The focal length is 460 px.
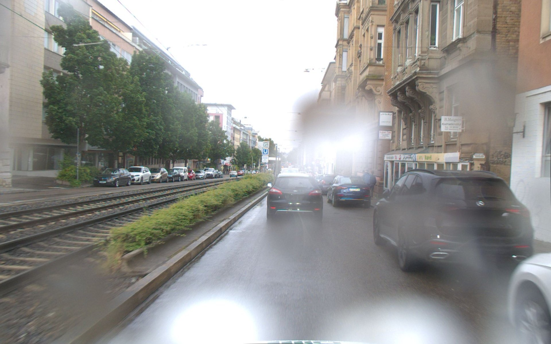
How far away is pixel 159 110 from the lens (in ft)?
172

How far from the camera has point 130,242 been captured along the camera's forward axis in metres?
7.01

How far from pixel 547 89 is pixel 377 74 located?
66.0ft

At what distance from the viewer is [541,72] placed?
1130 cm

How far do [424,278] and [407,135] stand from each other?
58.8ft

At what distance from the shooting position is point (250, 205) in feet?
60.1

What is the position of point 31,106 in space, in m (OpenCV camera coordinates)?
(-19.28, -4.63, 36.01)

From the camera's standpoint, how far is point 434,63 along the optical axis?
18729 millimetres

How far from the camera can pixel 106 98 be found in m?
35.8

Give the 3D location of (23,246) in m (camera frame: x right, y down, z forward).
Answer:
(-4.80, 1.38, 8.66)

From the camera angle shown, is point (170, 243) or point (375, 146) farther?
point (375, 146)

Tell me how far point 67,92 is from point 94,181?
278 inches

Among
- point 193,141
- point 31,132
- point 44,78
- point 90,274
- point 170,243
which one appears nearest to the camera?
point 90,274

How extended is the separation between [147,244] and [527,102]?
9996mm

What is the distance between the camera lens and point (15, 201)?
1626 cm

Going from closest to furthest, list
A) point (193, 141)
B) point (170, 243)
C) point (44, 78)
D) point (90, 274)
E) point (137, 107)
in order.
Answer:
point (90, 274), point (170, 243), point (44, 78), point (137, 107), point (193, 141)

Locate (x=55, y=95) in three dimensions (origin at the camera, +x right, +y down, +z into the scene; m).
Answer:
(-16.50, -5.16, 34.10)

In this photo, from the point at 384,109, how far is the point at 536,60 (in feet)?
61.7

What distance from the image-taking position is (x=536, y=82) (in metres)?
11.5

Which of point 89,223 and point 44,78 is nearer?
point 89,223

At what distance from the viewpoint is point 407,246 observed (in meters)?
7.60

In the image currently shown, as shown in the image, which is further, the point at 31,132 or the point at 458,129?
the point at 31,132

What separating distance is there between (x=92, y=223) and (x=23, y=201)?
6.51 metres
